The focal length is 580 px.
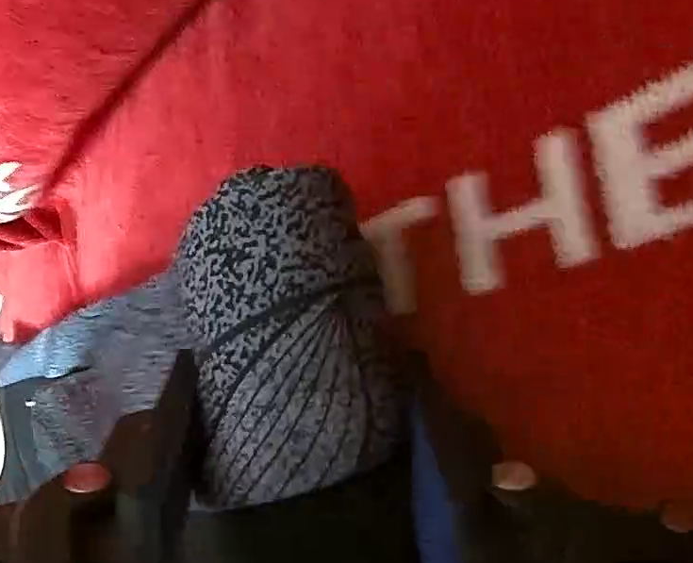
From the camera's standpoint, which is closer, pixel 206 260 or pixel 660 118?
pixel 660 118

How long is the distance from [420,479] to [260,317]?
4.2 cm

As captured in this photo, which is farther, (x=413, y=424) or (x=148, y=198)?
(x=148, y=198)

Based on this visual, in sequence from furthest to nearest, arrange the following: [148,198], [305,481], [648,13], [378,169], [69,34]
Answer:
[148,198], [69,34], [378,169], [305,481], [648,13]

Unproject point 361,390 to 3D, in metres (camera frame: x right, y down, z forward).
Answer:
(0.003, 0.020, 0.107)

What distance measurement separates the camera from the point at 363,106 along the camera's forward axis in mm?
132

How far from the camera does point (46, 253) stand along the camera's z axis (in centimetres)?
44.2

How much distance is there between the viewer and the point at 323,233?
4.58 inches

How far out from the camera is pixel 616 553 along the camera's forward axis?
0.069 m

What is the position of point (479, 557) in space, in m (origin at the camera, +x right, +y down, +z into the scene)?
(0.018, 0.038, 0.072)

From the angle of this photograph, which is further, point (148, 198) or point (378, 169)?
point (148, 198)

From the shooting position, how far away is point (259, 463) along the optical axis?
10.4 centimetres

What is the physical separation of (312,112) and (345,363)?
70 mm

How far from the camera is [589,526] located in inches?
2.86

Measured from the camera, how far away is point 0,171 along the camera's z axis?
0.278 metres

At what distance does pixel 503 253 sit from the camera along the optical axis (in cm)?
10.8

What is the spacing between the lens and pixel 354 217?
0.411ft

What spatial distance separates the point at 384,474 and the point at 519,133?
69 millimetres

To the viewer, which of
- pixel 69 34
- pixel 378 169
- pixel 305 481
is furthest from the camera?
pixel 69 34

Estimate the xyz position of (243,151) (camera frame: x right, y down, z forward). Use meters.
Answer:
(-0.031, -0.039, 0.170)

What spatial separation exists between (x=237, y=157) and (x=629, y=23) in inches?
4.82

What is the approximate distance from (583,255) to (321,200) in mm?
53

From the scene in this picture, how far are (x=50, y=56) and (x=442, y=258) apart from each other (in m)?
0.173
